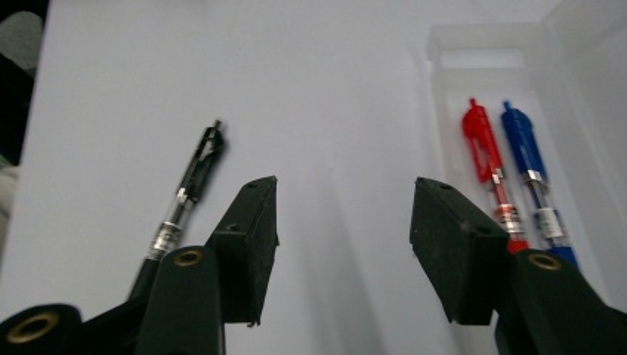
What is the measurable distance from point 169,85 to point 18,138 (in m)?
0.33

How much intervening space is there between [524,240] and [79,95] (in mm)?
313

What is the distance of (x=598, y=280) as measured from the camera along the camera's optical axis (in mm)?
159

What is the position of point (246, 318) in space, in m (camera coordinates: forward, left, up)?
(0.075, 0.016, -0.033)

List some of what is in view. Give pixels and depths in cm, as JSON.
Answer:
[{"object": "red pen", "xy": [488, 159], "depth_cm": 18.6}, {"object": "blue pen", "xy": [530, 159], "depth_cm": 18.2}]

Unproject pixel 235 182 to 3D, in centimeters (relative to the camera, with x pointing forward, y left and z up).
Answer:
(19.9, 4.8, -0.3)

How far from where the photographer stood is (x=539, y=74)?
0.21 metres

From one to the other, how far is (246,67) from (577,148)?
8.90 inches

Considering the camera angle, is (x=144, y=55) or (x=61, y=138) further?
(x=144, y=55)

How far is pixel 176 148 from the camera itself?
0.21m

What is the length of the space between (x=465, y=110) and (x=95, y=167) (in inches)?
9.73

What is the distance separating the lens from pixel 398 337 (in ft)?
0.50

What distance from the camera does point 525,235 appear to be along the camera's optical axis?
0.17 metres

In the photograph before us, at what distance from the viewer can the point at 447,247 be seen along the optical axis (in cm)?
8.0

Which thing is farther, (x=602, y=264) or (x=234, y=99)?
(x=234, y=99)

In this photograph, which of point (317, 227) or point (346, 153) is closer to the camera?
point (317, 227)

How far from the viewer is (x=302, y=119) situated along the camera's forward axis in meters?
0.22

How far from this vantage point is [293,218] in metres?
0.19
